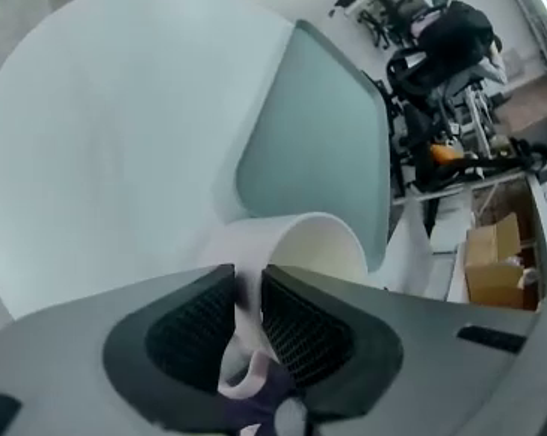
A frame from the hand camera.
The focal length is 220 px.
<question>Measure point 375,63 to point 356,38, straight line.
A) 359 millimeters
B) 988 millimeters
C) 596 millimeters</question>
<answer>A</answer>
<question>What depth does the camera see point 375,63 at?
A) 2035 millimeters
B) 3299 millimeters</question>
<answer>A</answer>
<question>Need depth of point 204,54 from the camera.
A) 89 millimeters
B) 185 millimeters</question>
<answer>B</answer>
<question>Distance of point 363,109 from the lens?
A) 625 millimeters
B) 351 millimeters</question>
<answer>B</answer>
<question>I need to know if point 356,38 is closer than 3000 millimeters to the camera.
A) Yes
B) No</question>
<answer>A</answer>
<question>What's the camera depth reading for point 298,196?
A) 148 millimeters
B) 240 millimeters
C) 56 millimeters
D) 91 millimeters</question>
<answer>B</answer>
